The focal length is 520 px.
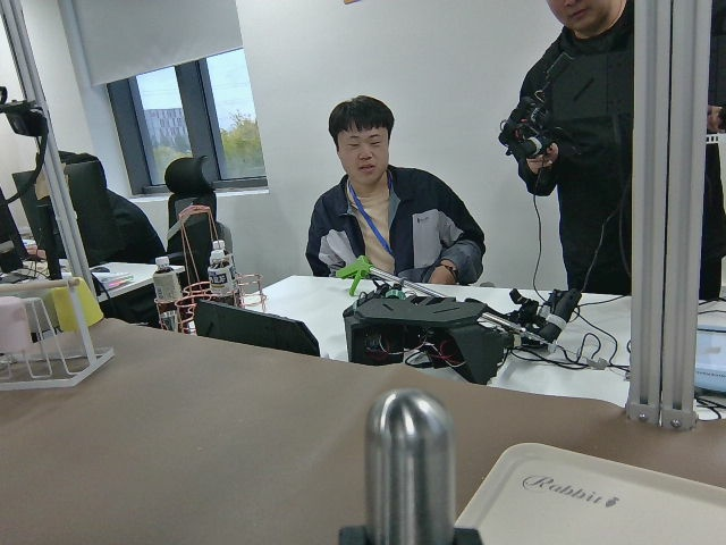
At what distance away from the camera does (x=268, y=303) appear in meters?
1.543

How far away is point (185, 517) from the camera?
1.803 feet

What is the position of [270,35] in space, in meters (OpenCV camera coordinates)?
(-0.525, -1.318, 2.940)

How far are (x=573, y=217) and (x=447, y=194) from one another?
1.443 ft

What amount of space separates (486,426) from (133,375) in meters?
0.621

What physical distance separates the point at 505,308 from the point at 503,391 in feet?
1.931

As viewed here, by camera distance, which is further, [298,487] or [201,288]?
[201,288]

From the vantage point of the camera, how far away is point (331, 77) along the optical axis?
283.4 cm

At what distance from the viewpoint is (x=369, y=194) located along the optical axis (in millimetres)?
1757

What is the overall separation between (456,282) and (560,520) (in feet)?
3.973

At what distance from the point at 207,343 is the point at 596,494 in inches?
29.45

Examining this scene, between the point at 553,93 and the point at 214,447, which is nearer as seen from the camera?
the point at 214,447

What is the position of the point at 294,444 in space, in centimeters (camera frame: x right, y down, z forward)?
(-8.7, 21.6, 65.2)

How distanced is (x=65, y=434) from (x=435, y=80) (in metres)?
2.292

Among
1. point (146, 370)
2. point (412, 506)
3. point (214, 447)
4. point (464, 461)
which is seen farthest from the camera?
point (146, 370)

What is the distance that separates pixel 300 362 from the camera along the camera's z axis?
884 millimetres

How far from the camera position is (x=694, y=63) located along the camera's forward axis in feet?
1.566

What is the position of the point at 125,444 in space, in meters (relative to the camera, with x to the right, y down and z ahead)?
(-0.321, 0.233, 0.703)

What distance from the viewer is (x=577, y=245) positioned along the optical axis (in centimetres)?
153.2

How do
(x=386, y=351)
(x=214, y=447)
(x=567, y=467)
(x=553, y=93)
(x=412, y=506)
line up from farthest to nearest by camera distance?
1. (x=553, y=93)
2. (x=386, y=351)
3. (x=214, y=447)
4. (x=567, y=467)
5. (x=412, y=506)

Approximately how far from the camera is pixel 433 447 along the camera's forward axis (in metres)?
0.122

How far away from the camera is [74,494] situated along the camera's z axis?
611 millimetres

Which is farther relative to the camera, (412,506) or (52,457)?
(52,457)
